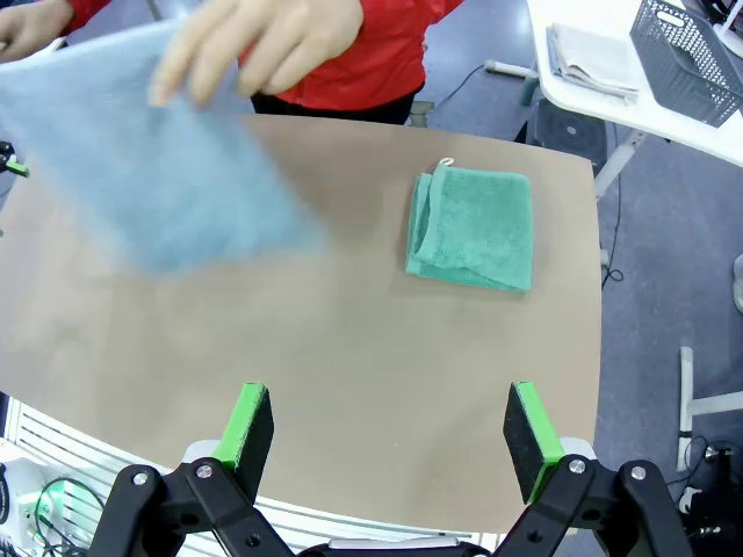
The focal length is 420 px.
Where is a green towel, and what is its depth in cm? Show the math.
Pixel: (473, 226)
Edges: (410, 214), (532, 233)
Size in pixels = √((532 - 410)² + (233 - 214)²) = 123 px
Actual size ≈ 17.8 cm
Depth = focal length · actual size / size in pixels = 420 · 17.8 / 123 = 60.8 cm
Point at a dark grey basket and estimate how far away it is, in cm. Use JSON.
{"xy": [686, 46], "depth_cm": 75.1}
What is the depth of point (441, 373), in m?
0.54
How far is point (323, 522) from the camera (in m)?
0.60
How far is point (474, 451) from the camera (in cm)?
50.5
